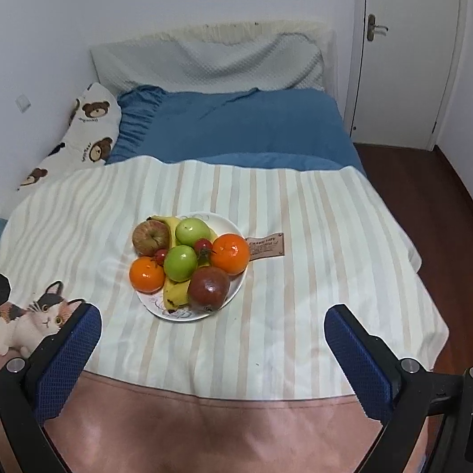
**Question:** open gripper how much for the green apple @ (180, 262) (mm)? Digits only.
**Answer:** 52

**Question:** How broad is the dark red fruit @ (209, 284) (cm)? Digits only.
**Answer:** 5.3

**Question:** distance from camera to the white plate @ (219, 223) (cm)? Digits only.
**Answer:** 48.5

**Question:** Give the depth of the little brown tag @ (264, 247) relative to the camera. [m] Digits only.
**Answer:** 0.445

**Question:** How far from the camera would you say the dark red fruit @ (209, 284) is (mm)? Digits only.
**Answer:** 367

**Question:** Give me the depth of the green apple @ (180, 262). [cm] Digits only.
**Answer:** 40.4

